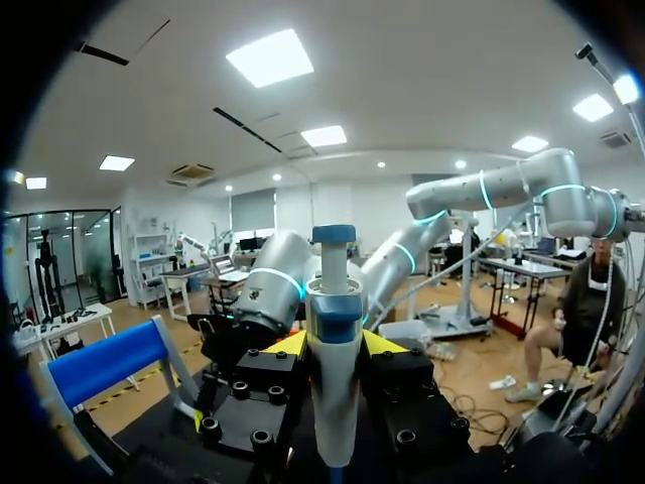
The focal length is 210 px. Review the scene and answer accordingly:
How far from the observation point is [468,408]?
905 millimetres

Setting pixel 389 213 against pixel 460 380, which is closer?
pixel 460 380

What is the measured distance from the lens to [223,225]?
585.0 cm

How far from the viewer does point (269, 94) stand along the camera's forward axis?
1691 mm

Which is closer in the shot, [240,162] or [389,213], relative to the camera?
[240,162]

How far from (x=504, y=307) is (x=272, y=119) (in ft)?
13.356

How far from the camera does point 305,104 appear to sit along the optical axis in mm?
1997

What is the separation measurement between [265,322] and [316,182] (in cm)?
548.9

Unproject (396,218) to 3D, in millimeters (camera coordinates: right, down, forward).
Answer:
(1589, -839, 5146)

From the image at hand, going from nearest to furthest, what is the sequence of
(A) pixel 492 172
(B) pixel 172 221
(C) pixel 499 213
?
(A) pixel 492 172
(B) pixel 172 221
(C) pixel 499 213

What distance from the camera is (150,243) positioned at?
3.393 m

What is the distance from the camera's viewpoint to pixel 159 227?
360.3 cm

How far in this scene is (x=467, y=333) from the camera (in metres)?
1.754

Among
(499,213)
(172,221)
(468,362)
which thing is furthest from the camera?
(499,213)

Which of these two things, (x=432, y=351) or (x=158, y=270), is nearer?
(x=432, y=351)

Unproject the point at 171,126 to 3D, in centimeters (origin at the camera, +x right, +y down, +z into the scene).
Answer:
(-193.9, -151.1, 168.4)

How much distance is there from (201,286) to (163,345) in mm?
5113

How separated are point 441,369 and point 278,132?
11.089ft

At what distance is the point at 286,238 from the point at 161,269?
4839 mm

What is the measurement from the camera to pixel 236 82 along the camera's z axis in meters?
1.360

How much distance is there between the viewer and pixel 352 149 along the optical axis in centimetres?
357.0

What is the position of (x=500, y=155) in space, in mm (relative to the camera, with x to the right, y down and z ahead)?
(3411, -1960, 3030)

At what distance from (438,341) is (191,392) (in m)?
2.146
